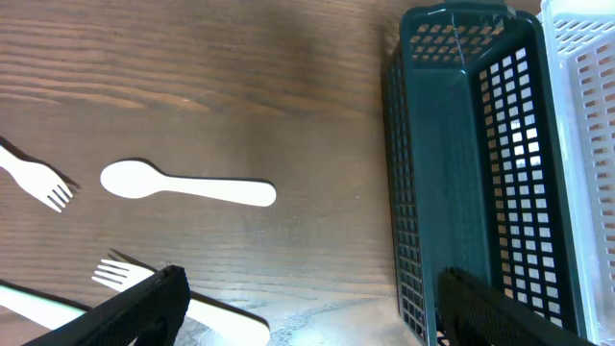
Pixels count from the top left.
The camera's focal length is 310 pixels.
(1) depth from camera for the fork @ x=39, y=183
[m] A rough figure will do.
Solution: approximately 0.28 m
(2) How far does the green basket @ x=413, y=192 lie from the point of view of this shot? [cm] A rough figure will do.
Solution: approximately 24 cm
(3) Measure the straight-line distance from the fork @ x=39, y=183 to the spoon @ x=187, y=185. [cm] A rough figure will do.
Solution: approximately 13 cm
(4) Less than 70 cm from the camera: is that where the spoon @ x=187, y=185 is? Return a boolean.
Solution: true
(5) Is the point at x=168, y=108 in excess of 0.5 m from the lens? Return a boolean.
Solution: false
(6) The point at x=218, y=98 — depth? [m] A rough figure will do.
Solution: approximately 0.31 m
